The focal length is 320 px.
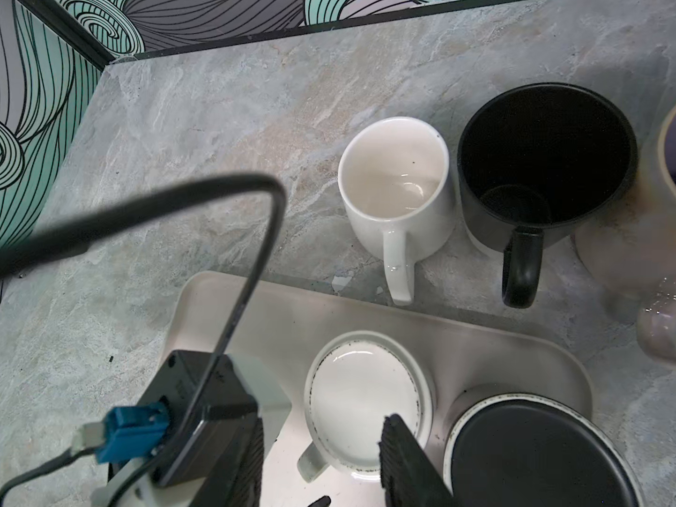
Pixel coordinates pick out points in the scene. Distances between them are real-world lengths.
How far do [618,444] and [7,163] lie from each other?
83.6 centimetres

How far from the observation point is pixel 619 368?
0.23 m

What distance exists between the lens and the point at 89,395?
367 millimetres

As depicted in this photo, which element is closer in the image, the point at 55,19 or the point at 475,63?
the point at 475,63

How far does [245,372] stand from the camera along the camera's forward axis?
0.414ft

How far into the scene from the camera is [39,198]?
0.55 meters

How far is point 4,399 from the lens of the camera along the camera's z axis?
41.0cm

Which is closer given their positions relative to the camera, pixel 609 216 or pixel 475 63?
pixel 609 216

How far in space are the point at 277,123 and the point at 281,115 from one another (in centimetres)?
1.2

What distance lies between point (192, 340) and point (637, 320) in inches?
14.95

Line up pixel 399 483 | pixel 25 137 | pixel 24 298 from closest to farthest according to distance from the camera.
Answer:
pixel 399 483 → pixel 24 298 → pixel 25 137

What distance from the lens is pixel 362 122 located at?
35.9 centimetres

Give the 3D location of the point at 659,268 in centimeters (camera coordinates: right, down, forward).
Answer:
(17.7, 0.7, 18.6)

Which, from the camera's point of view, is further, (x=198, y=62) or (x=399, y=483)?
(x=198, y=62)

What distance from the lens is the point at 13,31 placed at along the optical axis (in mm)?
486

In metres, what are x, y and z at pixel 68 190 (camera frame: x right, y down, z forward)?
(-0.453, -0.099, 0.501)

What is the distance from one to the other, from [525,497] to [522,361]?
11.4 centimetres

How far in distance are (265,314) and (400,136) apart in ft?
0.67

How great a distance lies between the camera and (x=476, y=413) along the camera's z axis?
16.6cm

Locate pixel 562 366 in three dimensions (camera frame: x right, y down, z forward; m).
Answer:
(0.160, 0.076, 0.238)

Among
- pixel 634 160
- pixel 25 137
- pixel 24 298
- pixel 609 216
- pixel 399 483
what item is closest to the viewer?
pixel 399 483

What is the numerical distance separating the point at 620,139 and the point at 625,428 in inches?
6.97

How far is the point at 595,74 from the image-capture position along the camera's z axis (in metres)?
0.30
